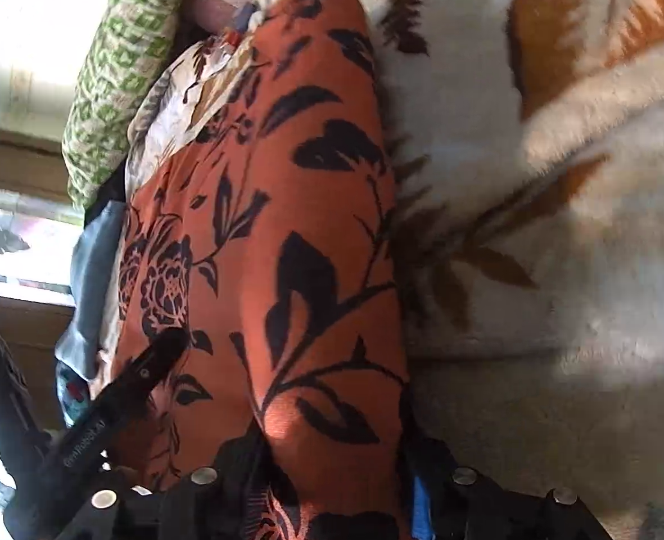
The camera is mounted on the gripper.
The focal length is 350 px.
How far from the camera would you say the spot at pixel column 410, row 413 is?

Around 0.092 meters.

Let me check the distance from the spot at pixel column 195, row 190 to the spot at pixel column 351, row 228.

My estimate is 0.126 meters.

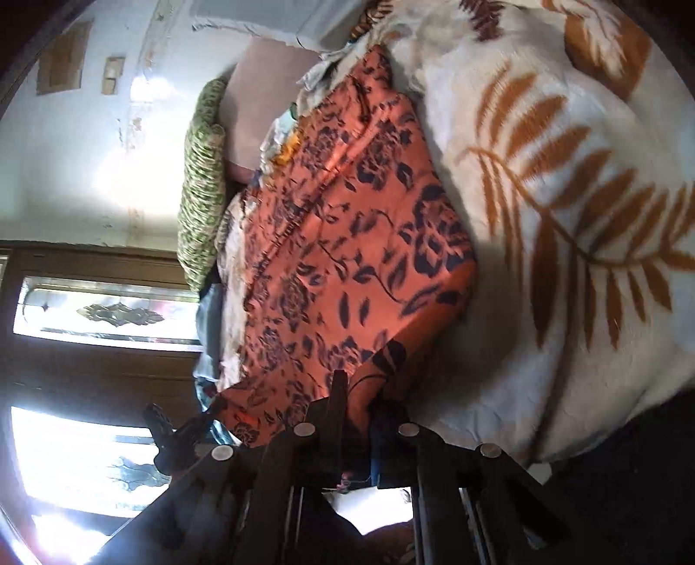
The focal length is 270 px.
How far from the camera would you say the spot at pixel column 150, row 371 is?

Around 1.061 meters.

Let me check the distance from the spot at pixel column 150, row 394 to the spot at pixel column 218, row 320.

My estimate is 0.736 meters.

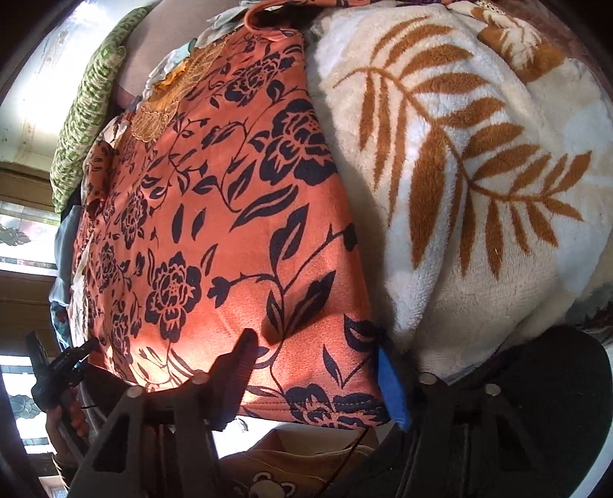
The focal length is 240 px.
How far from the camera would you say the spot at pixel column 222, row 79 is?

Around 0.189 meters.

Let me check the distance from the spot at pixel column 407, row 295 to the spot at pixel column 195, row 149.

My estimate is 0.201 meters.

